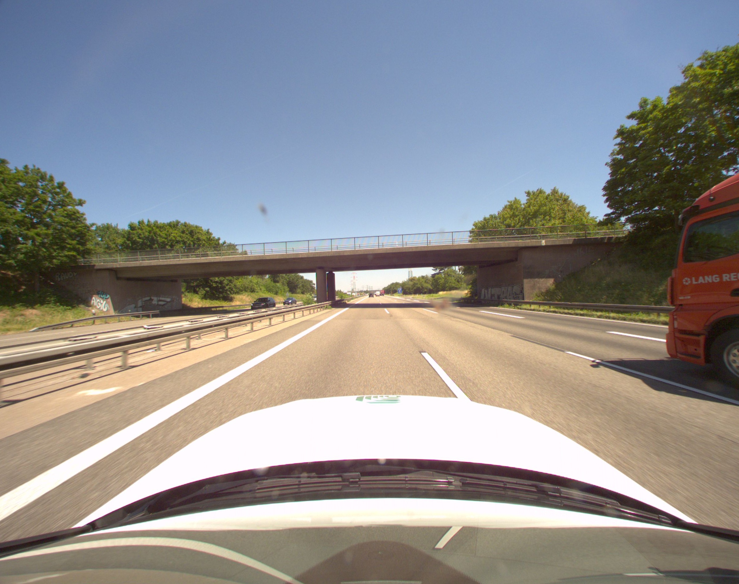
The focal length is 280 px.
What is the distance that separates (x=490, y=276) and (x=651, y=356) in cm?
3009

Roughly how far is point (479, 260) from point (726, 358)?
2753 centimetres

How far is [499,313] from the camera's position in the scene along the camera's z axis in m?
20.1

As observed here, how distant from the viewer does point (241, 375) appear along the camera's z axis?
5.28 metres

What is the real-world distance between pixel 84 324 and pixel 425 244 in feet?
106

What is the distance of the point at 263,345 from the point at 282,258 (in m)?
22.7

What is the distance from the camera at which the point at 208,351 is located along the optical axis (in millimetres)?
7455

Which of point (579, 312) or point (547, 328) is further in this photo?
point (579, 312)

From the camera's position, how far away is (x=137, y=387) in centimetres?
467

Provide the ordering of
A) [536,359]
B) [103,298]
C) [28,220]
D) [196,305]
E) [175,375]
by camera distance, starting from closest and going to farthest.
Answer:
[175,375] < [536,359] < [28,220] < [103,298] < [196,305]

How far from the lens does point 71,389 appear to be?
457 cm

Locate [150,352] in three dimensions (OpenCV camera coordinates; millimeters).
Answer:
(-6383, 1736, 7890)

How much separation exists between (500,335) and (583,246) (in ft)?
78.4

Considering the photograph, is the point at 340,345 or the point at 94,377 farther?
the point at 340,345

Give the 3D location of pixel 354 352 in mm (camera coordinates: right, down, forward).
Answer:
(-525, 1588, 7199)

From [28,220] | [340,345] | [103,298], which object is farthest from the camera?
[103,298]

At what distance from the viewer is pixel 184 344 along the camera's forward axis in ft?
29.2

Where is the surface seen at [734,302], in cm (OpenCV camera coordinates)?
(583, 19, 448)

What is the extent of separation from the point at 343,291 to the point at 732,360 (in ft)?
187

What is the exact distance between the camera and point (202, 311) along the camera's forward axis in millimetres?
44831

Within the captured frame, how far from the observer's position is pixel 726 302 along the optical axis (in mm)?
4601

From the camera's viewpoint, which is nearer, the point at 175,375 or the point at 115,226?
the point at 175,375

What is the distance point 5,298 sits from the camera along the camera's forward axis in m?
25.8
